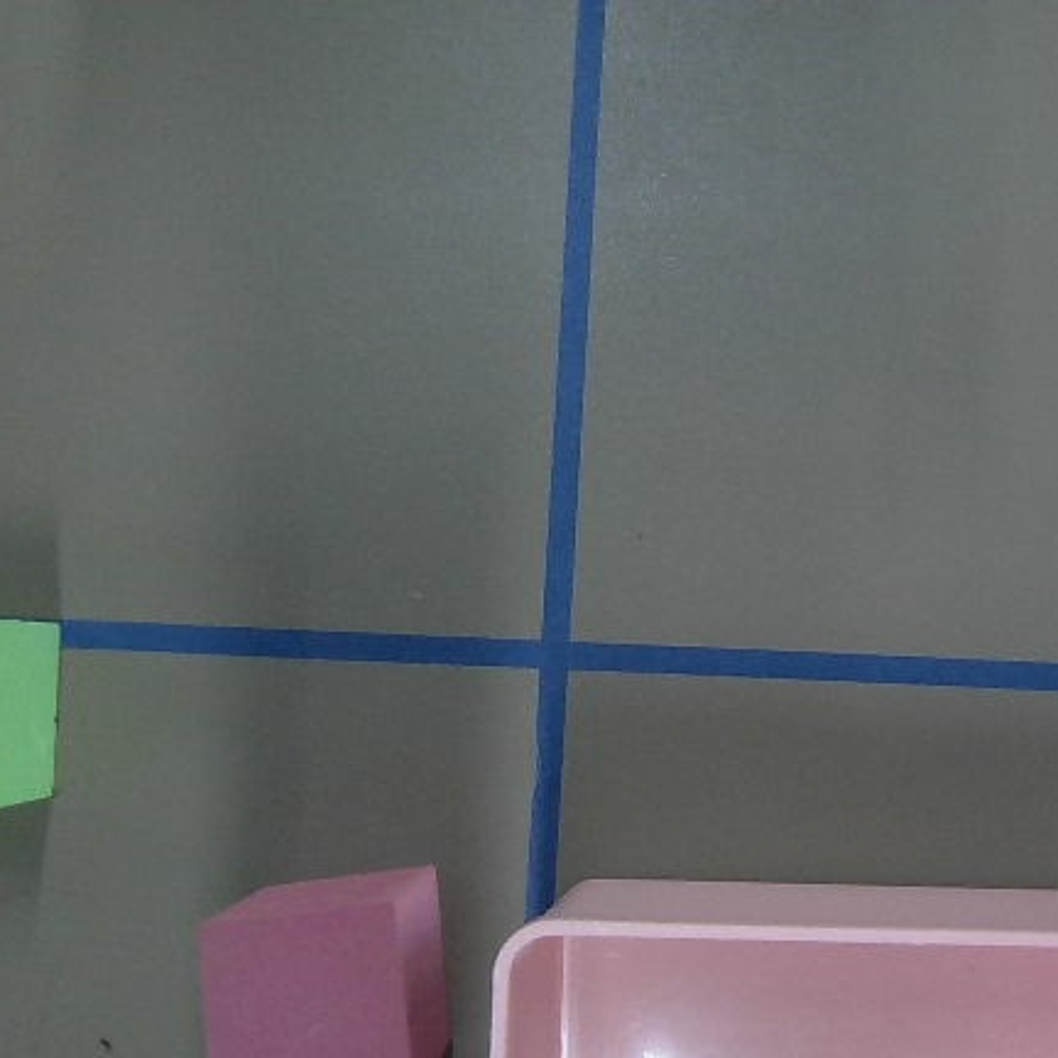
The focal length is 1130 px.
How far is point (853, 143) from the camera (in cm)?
42.1
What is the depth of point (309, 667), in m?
0.406
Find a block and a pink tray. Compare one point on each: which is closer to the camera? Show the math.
Block: at (324, 985), depth: about 33.9 cm
Pink tray: at (689, 1027), depth: about 40.1 cm
Compare the depths: 33.9 < 40.1
Answer: block
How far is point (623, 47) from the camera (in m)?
0.420
